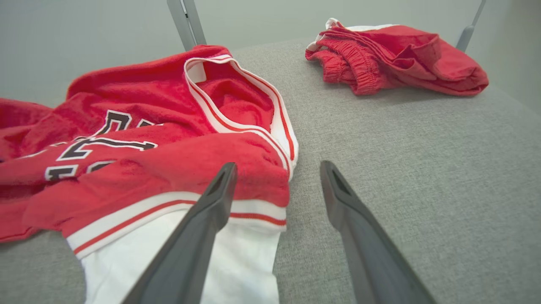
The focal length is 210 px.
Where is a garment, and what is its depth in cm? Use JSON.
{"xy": [387, 56], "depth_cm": 20.4}
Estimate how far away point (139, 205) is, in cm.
13.7
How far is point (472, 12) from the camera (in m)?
0.71
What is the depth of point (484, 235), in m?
0.13
